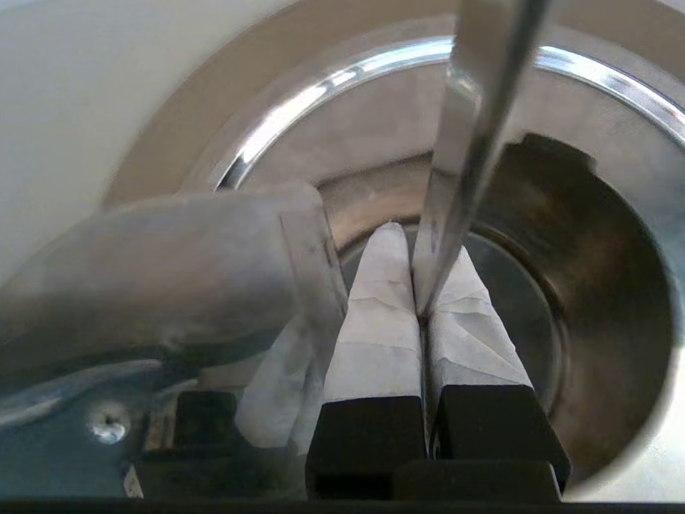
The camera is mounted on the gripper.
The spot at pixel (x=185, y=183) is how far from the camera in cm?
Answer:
About 19.9 centimeters
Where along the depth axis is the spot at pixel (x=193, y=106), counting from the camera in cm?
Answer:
About 20.9 centimeters
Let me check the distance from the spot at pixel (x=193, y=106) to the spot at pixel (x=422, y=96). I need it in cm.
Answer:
About 10.1 centimeters
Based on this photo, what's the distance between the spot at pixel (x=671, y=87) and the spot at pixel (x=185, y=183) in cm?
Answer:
About 21.2 centimeters
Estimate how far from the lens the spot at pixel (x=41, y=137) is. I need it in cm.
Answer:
About 21.5 centimeters
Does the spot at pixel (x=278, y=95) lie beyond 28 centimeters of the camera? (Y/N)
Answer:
N
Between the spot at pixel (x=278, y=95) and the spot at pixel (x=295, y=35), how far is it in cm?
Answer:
About 3.3 centimeters
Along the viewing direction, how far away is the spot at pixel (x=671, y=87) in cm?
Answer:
About 19.0 centimeters
